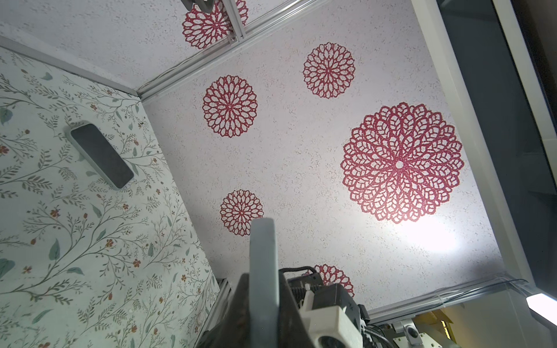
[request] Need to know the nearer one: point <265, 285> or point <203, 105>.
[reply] Pretty sure it's point <265, 285>.
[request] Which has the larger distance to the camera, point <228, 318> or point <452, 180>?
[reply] I think point <452, 180>.
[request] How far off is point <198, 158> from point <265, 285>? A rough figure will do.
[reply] I'd say 73 cm.
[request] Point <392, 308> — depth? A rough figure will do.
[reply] I'd say 71 cm.
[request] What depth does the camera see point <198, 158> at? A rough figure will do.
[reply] That's 75 cm.
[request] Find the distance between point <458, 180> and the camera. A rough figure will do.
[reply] It's 66 cm away.
